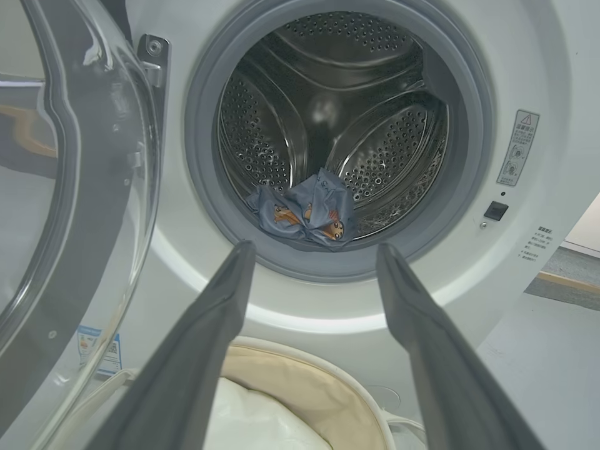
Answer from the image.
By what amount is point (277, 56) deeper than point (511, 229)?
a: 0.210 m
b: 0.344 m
a
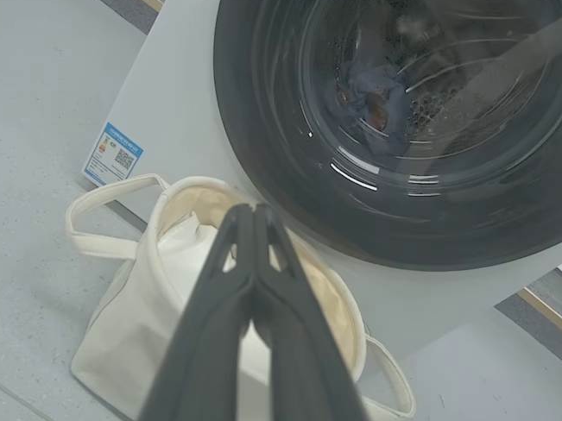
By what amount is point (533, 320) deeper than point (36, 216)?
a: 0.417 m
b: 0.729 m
b
